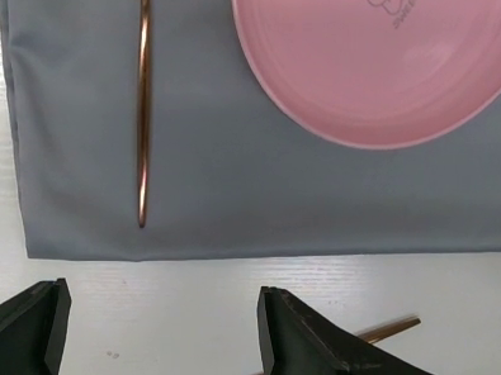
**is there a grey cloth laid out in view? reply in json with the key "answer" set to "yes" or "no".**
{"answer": "yes"}

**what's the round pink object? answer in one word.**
plate

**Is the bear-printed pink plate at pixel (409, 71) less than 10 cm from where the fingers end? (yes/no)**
No

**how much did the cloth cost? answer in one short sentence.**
i can't tell what the cloth cost from a photo.

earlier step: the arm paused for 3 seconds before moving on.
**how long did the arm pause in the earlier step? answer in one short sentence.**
it paused for 3 seconds.

